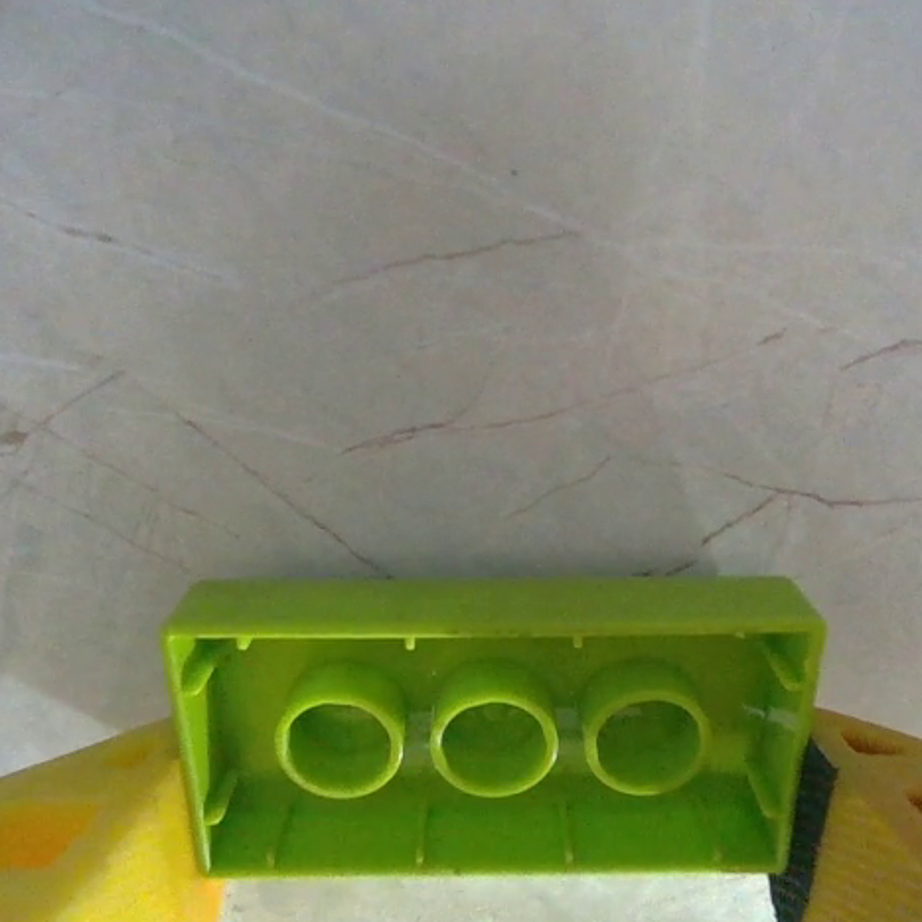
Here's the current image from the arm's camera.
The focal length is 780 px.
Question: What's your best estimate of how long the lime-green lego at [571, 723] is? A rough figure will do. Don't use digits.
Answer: six centimetres

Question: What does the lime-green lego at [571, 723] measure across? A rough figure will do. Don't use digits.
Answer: three centimetres

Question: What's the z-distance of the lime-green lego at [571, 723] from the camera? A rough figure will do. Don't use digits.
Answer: eight centimetres

